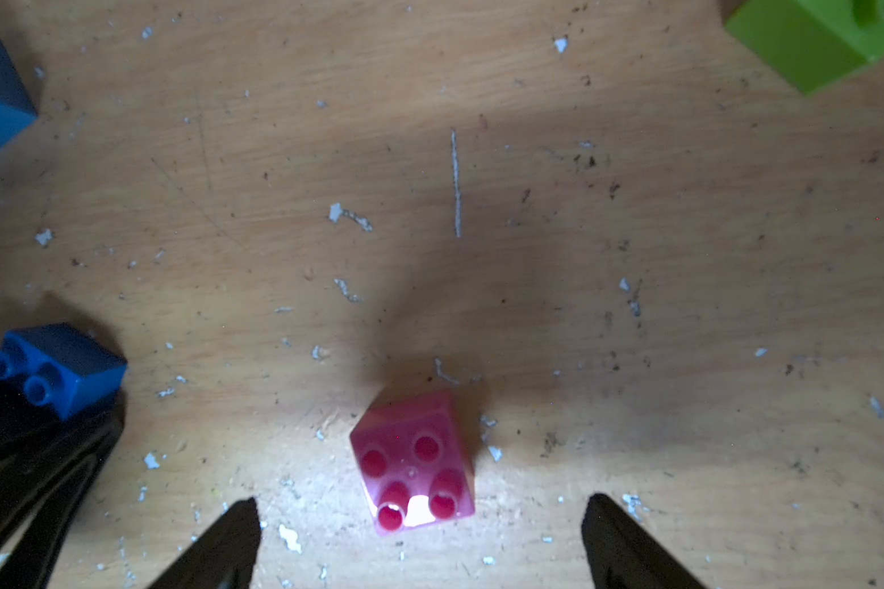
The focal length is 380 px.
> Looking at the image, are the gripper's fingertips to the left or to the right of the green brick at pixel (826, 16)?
left
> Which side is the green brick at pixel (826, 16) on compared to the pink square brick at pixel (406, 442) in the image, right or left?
right
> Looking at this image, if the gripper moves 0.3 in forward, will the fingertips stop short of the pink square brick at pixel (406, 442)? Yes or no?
yes
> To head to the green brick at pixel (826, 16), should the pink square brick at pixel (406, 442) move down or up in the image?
up
